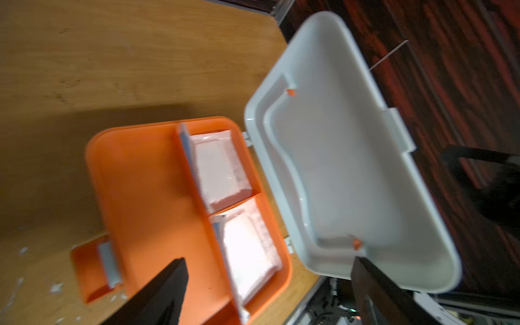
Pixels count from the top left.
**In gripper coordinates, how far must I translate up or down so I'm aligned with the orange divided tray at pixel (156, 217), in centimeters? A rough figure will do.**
It's 4 cm down.

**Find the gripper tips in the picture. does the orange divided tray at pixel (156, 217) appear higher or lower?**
The orange divided tray at pixel (156, 217) is higher in the picture.

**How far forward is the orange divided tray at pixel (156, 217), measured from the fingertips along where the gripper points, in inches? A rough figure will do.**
Approximately 3 in.

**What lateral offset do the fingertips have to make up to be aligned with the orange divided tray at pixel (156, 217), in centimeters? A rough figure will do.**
Something like 11 cm to the left.

